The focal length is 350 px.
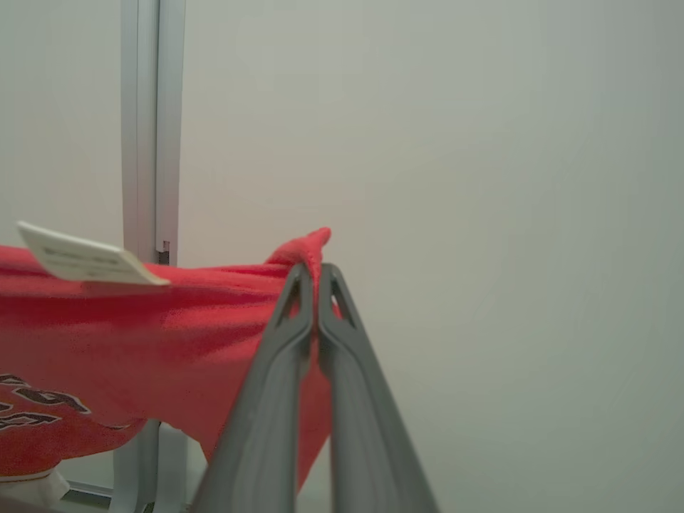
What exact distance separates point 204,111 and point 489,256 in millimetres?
372

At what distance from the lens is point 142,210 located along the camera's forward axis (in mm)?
413

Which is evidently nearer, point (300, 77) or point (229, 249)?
point (300, 77)

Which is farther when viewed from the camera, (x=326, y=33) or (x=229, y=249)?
(x=229, y=249)

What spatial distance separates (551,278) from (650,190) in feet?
0.48

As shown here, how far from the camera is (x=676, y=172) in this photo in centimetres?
40.2

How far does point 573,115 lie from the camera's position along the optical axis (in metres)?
0.39

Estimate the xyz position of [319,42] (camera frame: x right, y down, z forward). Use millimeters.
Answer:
(-24, -230, 366)

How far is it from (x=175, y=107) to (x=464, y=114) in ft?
1.07

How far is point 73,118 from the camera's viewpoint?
1.244 feet

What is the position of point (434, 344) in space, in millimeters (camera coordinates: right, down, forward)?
(115, 111, 448)

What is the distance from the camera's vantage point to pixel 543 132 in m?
0.39

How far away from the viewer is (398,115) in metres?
0.39

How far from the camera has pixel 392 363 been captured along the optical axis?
45.4 centimetres

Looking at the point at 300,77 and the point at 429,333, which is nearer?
the point at 300,77

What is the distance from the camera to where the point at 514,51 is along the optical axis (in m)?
0.37

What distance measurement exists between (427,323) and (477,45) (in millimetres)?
316

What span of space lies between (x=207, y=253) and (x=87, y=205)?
0.16 metres

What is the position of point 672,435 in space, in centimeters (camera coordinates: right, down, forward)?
(44.0, 23.8, 46.7)

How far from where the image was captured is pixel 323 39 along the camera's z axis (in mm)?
365

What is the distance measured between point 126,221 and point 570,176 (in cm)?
52.8
